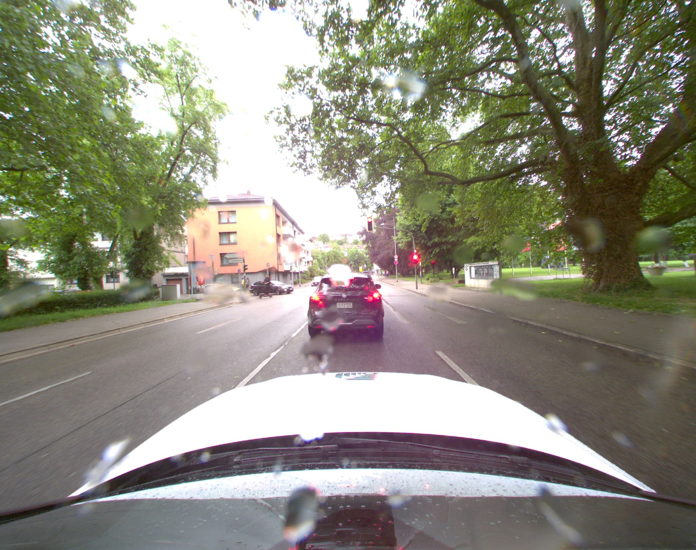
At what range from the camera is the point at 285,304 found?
15.0 m

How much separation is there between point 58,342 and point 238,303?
34.4 feet

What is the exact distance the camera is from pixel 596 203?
9.90 metres

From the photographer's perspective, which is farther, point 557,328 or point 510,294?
point 510,294

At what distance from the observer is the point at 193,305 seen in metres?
15.2

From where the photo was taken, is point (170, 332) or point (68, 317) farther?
point (68, 317)

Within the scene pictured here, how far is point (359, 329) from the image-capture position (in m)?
5.80

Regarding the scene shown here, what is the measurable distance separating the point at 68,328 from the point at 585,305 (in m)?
17.6

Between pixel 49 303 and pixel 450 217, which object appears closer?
pixel 49 303

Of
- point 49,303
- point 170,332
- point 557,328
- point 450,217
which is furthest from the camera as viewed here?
point 450,217

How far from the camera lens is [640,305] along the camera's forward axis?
7.50m

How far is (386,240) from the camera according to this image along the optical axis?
50102mm

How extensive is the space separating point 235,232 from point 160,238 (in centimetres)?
1751

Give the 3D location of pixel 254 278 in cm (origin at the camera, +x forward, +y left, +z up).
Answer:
(3467, 1315, -66)

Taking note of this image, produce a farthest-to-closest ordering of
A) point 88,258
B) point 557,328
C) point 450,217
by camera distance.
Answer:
1. point 450,217
2. point 88,258
3. point 557,328

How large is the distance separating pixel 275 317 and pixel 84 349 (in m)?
5.00

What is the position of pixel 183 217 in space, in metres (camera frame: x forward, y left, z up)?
(16.87, 10.97, 3.55)

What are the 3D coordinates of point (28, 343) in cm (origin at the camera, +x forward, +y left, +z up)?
(697, 868, -184)

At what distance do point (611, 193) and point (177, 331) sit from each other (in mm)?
16165

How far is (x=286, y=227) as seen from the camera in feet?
132

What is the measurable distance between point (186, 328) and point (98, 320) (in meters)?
4.73

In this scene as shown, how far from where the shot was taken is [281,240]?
129ft

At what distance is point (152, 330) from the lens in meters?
8.82
